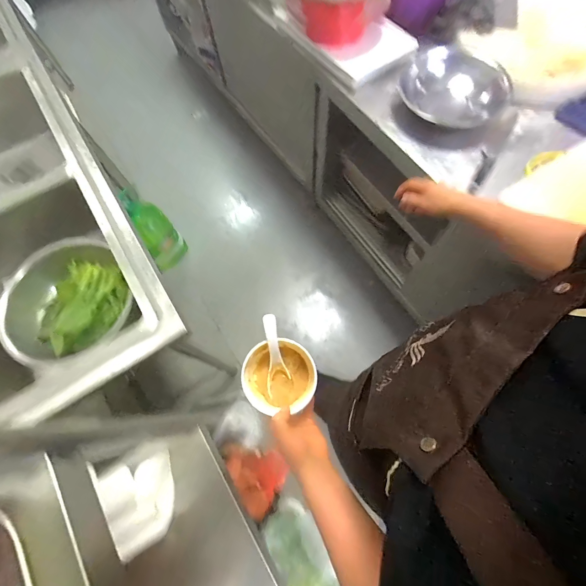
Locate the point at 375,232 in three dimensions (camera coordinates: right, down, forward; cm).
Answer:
(35.7, -26.0, 130.5)

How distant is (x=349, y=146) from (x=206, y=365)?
103.5cm

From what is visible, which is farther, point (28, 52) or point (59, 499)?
point (28, 52)

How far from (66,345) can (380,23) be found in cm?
136.4

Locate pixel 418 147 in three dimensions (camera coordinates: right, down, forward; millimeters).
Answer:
(335, -389, 805)

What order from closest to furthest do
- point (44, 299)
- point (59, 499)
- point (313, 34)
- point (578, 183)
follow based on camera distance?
point (59, 499)
point (578, 183)
point (44, 299)
point (313, 34)

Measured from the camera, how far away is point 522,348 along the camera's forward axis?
243 mm

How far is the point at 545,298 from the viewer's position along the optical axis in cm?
26.9

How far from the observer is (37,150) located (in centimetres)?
103.5

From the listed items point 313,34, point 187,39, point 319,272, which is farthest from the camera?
point 187,39

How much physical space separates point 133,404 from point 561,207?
4.859ft

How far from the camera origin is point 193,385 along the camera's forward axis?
1275mm

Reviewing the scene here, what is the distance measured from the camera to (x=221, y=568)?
66.3cm

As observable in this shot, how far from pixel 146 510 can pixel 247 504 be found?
301 mm

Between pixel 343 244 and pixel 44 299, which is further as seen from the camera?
pixel 343 244

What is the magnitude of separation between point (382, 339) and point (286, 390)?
106.9 cm

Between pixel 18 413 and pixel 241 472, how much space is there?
558 millimetres

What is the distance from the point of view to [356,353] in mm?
1421

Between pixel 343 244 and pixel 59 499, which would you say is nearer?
pixel 59 499

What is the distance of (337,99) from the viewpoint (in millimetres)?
946

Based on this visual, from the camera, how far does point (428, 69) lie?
0.853m

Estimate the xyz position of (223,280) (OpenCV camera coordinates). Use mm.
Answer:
(-384, -67, 1660)

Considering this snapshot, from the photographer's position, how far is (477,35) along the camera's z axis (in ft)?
2.780
